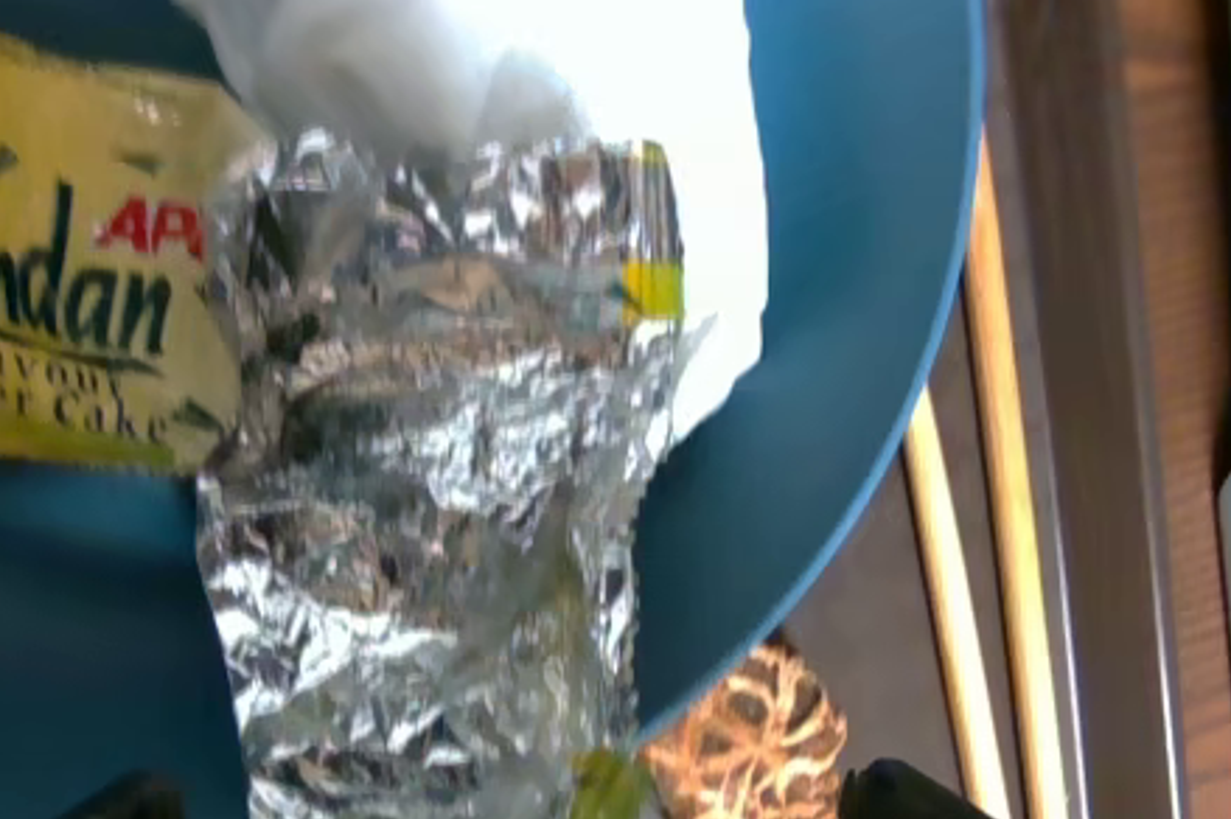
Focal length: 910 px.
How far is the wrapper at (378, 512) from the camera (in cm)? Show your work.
Physical size ≈ 5.3 cm
Endpoints: (204, 507), (630, 521)
Size in pixels = √((630 − 204)² + (521 − 507)²) = 426 px
Depth = focal length × physical size / size in pixels = 910 × 5.3 / 426 = 11.3 cm
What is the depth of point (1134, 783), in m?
0.21
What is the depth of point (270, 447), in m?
0.11
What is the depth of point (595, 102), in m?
0.13
